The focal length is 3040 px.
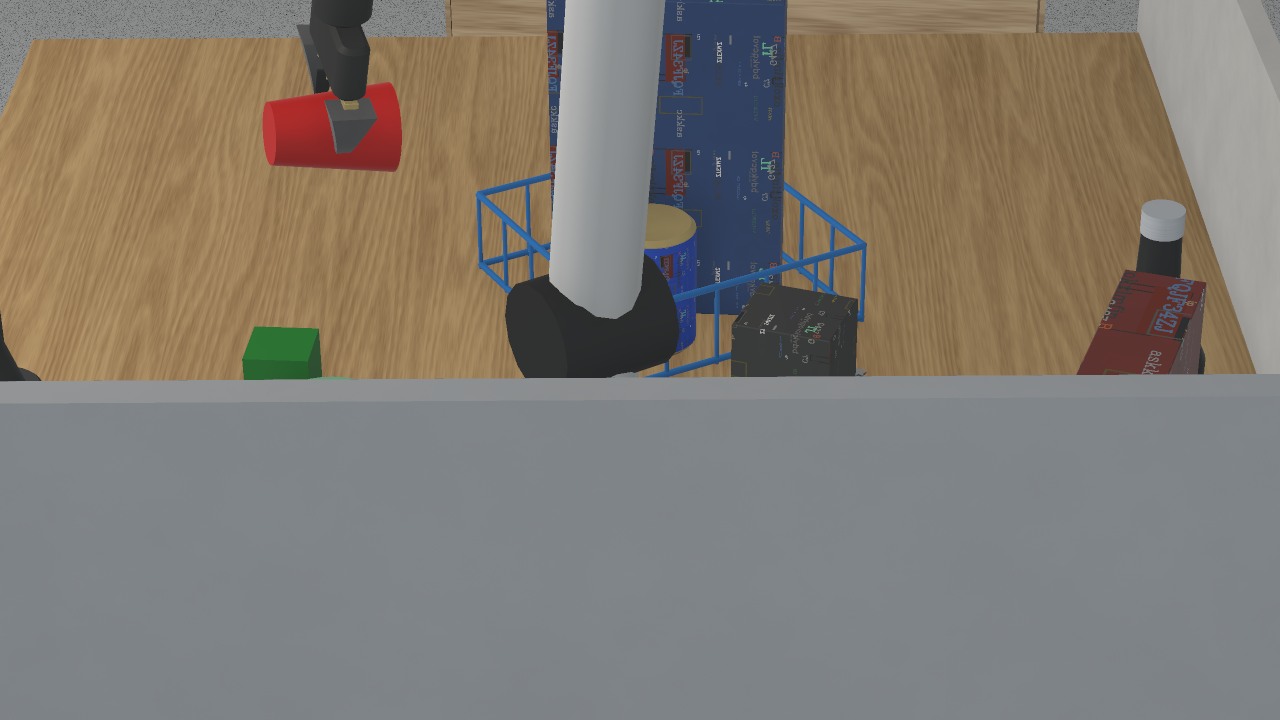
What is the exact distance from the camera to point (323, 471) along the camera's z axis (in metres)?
1.403

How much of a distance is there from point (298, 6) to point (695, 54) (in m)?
2.784

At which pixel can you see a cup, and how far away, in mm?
(312,135), 2578 mm

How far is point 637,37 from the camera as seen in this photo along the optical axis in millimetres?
2110

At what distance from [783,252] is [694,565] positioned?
124.2 centimetres

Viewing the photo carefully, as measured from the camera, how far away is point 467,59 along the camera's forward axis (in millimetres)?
3020

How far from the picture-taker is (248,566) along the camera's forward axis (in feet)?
4.691

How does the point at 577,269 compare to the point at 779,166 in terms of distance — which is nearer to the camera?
the point at 577,269

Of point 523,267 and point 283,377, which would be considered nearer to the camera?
point 283,377

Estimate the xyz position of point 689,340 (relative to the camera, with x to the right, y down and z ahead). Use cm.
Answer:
(4.1, -1.6, 251.4)

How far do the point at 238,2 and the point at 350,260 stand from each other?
258.8cm

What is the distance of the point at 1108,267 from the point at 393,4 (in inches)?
105.93

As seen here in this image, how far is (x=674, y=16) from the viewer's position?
95.91 inches

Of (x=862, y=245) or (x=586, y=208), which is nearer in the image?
(x=586, y=208)

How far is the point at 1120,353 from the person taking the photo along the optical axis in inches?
77.11

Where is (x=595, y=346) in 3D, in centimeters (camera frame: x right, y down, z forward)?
(-3.3, -1.0, 225.0)

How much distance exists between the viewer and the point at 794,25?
3.801 metres

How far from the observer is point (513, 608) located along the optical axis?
1.442m
